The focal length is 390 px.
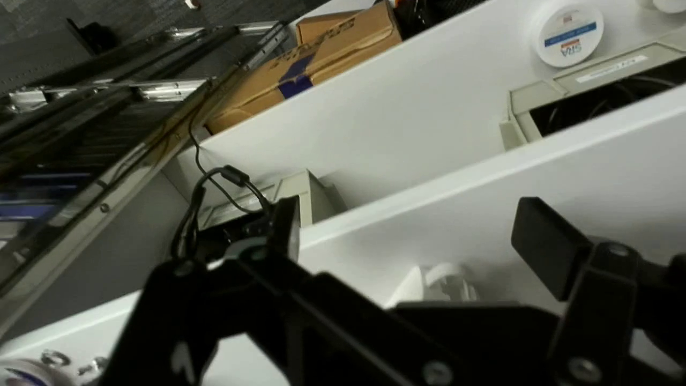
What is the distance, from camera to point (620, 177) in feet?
0.581

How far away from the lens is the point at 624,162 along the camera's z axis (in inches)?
6.82

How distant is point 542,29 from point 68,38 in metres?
1.394

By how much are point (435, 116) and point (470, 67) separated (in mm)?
69

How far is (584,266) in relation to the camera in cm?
10.2

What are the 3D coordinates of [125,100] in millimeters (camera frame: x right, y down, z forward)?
(-384, -165, 689)

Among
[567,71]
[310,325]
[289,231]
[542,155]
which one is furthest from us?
[567,71]

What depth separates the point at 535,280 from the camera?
0.212 meters

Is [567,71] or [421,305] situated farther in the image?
[567,71]

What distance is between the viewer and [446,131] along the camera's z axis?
19.63 inches

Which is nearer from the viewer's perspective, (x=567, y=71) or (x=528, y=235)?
(x=528, y=235)

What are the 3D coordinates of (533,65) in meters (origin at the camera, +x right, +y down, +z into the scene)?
(0.214, -0.147, 0.447)

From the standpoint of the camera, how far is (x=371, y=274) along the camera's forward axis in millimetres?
219

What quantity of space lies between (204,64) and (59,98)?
26.9 cm

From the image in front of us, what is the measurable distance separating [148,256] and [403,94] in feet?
1.210

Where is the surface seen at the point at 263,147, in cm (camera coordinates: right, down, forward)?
(-11.0, -6.4, 53.9)

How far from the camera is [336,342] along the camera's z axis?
81 millimetres

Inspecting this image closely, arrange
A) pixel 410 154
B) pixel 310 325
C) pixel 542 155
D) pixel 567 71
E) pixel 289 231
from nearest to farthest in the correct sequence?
pixel 310 325
pixel 289 231
pixel 542 155
pixel 567 71
pixel 410 154

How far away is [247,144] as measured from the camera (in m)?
0.540

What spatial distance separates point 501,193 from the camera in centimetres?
18.6

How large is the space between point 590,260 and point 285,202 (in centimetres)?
10.0

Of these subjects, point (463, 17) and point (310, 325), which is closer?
point (310, 325)

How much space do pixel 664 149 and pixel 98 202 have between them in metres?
0.458
